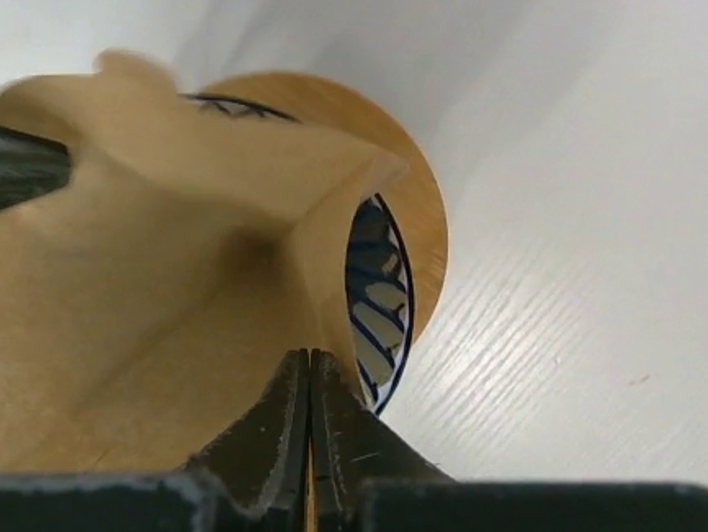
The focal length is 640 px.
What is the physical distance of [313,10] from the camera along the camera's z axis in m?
0.312

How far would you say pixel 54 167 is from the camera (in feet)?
0.414

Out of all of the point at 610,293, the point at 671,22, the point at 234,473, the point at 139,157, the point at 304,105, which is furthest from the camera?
the point at 610,293

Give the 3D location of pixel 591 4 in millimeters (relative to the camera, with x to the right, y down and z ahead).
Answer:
(108, -120, 303)

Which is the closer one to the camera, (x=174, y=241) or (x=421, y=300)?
(x=174, y=241)

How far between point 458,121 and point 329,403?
0.238 metres

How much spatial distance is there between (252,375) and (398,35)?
0.696 feet

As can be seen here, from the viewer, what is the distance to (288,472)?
0.078 metres

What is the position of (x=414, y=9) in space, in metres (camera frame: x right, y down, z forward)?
(0.028, -0.121, 0.309)

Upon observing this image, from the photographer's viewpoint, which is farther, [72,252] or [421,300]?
[421,300]

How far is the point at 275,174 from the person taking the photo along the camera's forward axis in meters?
0.151

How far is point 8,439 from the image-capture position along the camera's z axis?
0.151 meters

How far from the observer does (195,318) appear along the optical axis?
0.166 metres

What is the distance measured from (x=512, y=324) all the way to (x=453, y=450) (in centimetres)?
7.7

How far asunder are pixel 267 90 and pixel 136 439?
0.123 m

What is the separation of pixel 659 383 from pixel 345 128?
22.5 centimetres

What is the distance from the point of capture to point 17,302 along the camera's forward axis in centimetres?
14.9

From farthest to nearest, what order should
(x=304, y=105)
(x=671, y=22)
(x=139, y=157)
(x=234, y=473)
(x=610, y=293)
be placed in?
(x=610, y=293), (x=671, y=22), (x=304, y=105), (x=139, y=157), (x=234, y=473)

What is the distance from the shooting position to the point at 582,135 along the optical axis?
0.315 m

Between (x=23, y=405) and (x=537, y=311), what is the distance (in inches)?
9.92

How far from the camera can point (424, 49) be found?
0.312 m

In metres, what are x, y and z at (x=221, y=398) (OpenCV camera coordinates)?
(-0.033, 0.033, 0.157)

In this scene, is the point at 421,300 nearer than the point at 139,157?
No
